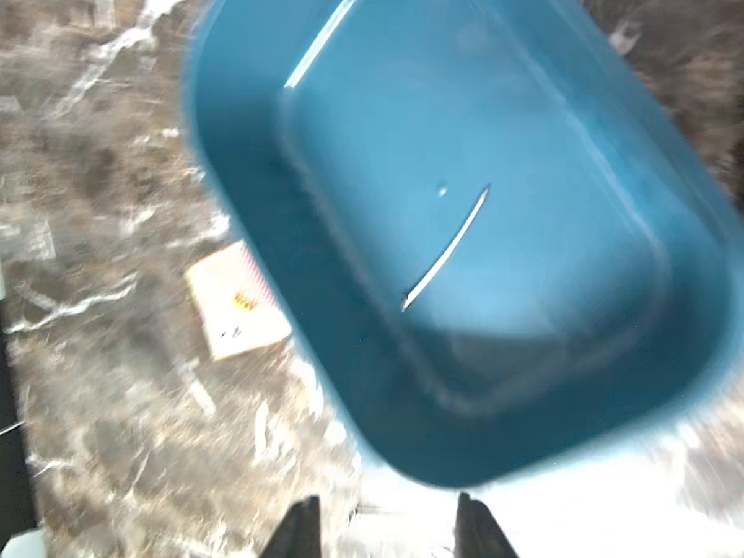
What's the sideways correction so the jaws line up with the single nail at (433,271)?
About 27 millimeters right.
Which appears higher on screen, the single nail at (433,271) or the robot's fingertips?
In the picture, the single nail at (433,271) appears higher than the robot's fingertips.
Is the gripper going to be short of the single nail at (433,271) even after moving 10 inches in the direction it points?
Nope
